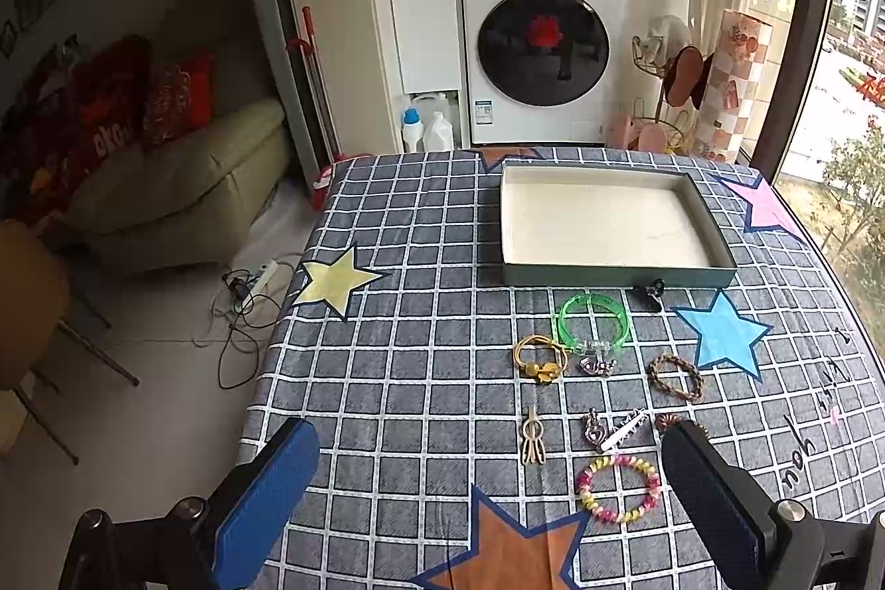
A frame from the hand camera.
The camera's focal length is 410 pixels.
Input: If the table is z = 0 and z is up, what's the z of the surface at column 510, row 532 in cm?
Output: about 0.0 centimetres
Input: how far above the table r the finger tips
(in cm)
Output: about 22.7 centimetres
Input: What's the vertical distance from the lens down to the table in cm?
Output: about 35.0 centimetres
